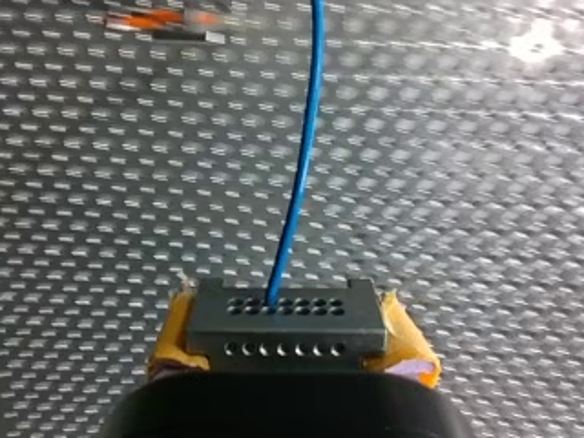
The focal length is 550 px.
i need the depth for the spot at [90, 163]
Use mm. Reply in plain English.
The photo places the spot at [90, 163] at a depth of 375 millimeters.
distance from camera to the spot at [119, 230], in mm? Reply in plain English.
The depth of the spot at [119, 230] is 391 millimeters.
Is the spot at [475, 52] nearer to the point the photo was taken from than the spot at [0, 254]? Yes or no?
Yes
